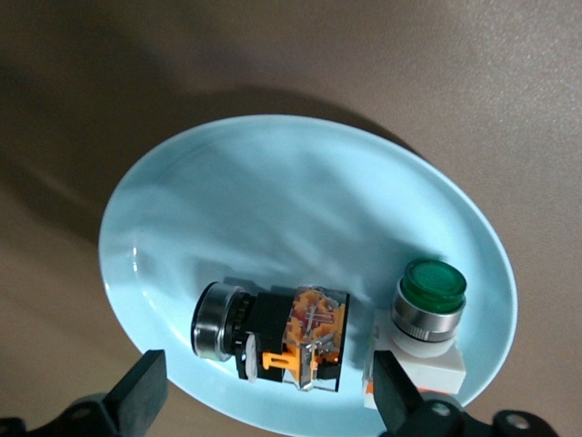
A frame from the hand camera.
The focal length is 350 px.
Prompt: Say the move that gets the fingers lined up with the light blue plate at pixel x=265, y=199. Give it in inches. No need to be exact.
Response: Left by 0 in / up by 3 in.

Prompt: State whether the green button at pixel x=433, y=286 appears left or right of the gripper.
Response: Right.

